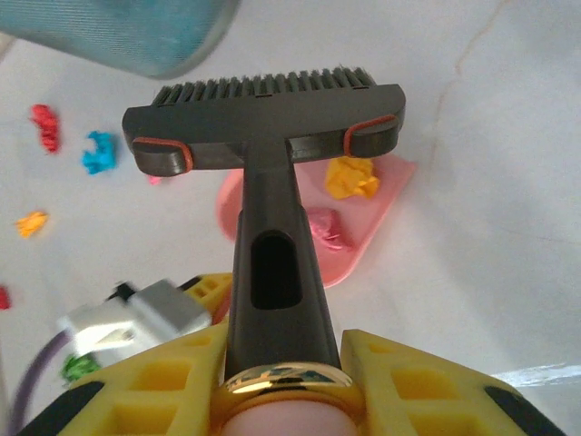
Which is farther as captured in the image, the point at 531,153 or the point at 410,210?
the point at 410,210

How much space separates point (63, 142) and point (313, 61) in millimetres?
421

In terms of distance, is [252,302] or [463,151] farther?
[463,151]

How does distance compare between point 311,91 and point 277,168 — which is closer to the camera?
point 277,168

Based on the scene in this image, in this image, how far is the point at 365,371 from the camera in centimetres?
7.2

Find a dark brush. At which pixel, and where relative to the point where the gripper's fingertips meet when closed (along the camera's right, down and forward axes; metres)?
[263,117], offset (-0.013, -0.080, 0.071)

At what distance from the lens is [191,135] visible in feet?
0.519

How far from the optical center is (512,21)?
0.240 metres

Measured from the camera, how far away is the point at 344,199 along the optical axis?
30.1cm

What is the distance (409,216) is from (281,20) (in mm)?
218

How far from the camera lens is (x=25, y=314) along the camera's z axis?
593 mm

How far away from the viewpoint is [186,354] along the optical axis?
7.5 centimetres

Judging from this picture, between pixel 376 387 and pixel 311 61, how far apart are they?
30.4cm

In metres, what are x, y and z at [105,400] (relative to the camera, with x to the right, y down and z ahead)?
(-0.031, 0.031, 0.060)

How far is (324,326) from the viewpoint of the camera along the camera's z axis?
0.078 metres

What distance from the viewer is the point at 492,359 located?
246 millimetres

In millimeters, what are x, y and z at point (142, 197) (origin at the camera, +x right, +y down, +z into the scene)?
(-180, -25, 437)

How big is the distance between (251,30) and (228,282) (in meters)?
0.246
